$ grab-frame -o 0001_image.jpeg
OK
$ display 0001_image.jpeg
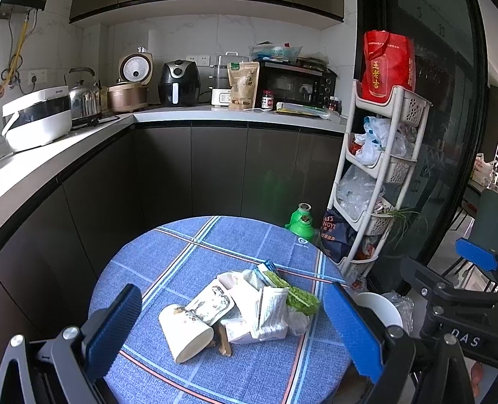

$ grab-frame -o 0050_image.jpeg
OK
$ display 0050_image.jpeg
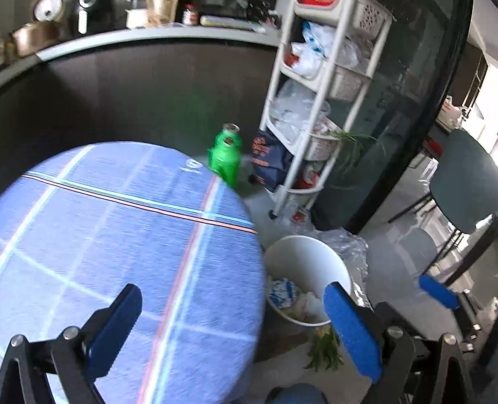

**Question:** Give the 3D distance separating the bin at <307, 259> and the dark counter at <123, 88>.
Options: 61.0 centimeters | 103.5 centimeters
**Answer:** 103.5 centimeters

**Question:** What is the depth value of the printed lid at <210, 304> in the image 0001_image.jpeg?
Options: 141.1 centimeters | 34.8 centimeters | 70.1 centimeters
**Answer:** 34.8 centimeters

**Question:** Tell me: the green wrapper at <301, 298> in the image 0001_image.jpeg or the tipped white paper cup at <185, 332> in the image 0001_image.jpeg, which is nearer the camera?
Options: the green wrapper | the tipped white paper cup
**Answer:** the tipped white paper cup

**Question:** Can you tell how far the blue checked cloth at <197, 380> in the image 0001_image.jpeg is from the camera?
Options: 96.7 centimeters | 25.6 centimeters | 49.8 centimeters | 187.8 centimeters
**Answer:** 25.6 centimeters

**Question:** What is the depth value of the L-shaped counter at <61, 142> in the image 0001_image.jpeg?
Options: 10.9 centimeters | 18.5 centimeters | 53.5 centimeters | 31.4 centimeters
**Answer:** 53.5 centimeters

